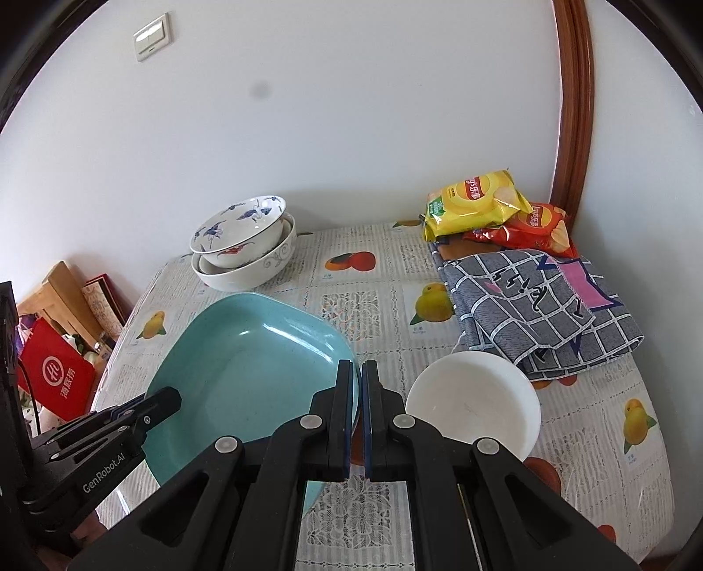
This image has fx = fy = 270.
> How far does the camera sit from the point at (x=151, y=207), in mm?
I'd say 470 mm.
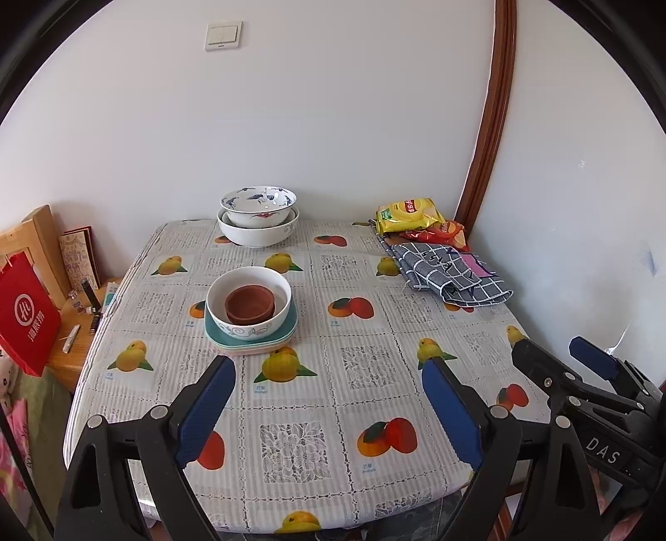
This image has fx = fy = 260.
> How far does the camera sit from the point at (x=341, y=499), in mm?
I'd say 215 mm.
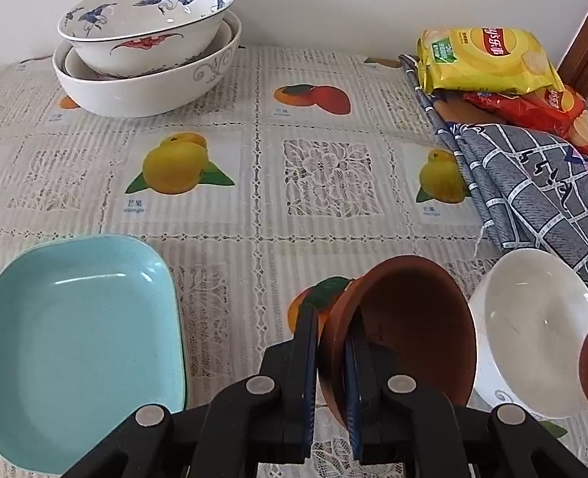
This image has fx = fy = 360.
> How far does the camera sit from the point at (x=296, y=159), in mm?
I'd say 300 mm.
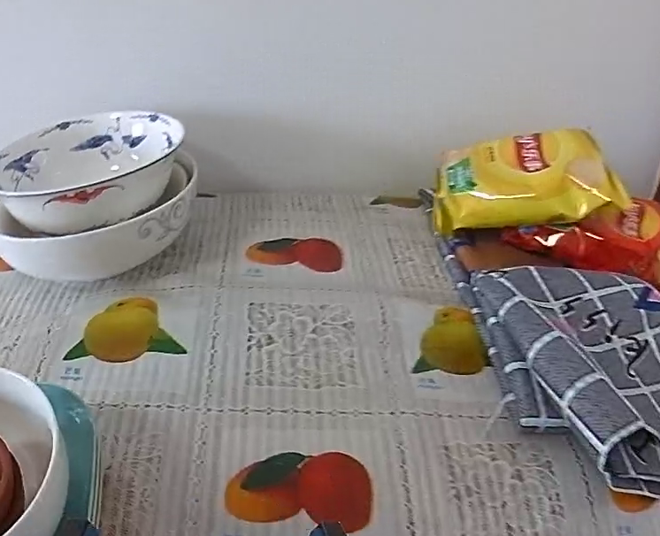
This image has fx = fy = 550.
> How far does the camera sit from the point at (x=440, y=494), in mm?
I'd say 290 mm.
